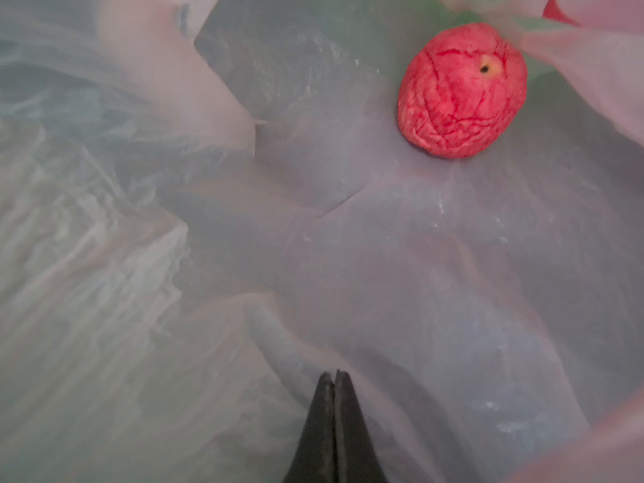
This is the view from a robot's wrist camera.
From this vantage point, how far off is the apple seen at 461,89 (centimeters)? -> The depth is 16.1 cm.
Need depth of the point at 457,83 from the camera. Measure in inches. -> It's 6.3 in away.
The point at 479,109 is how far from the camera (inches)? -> Roughly 6.4 in.
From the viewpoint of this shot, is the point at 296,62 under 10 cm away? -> No.
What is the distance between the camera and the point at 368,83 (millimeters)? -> 206 mm from the camera.
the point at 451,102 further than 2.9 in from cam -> Yes.
